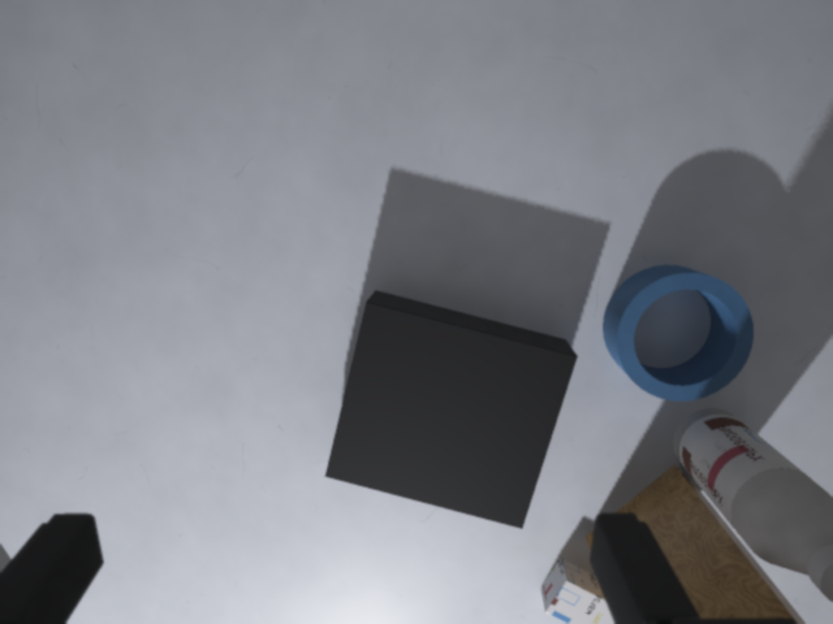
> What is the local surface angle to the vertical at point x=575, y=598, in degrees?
~90 deg
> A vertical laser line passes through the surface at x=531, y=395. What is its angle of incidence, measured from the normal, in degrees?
~0 deg
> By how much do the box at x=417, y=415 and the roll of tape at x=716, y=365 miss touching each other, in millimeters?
~31 mm
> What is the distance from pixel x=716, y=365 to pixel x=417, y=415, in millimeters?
~238 mm
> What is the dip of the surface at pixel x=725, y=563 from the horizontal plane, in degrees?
~90 deg
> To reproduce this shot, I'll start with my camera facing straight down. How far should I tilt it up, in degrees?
~12 deg
